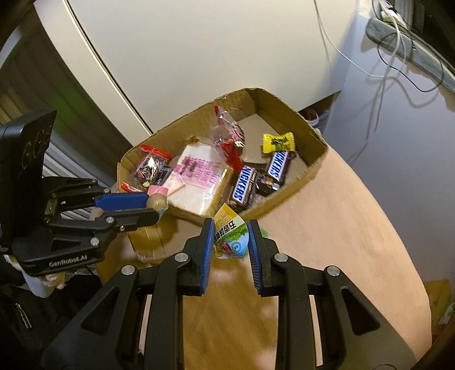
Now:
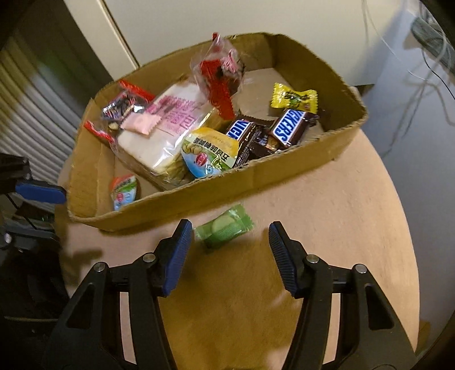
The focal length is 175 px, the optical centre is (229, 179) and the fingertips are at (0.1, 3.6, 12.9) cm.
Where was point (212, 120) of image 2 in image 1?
[228, 173]
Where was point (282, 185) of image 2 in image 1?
[281, 205]
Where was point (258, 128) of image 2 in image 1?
[258, 171]
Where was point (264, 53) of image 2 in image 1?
[249, 105]
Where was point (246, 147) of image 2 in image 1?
[253, 187]
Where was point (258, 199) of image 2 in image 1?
[268, 218]
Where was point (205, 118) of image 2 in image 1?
[224, 173]
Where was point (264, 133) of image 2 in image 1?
[263, 174]
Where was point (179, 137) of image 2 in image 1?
[210, 189]
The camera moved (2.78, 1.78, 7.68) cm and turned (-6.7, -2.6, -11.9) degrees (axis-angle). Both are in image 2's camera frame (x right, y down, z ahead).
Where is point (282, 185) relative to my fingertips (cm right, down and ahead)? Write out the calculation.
Match in image 1: (281, 205)
Lens distortion: too large to triangulate
Estimated depth ≈ 14.8 cm
Right of the camera ≈ 4.7 cm
Down from the camera ≈ 0.5 cm
Offset = (right, down, depth) − fingertips = (4.7, 0.5, 14.8) − (0.1, 3.6, 12.9) = (4.6, -3.1, 1.9) cm
Between the fingers? no
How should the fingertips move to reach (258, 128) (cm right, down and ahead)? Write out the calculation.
Match in image 1: (258, 171)
Lens distortion: too large to triangulate
Estimated depth ≈ 14.8 cm
Right of the camera ≈ 2.5 cm
Down from the camera ≈ -4.5 cm
Offset = (right, down, depth) − fingertips = (2.5, -4.5, 14.8) − (0.1, 3.6, 12.9) = (2.4, -8.1, 1.9) cm
Between the fingers? no
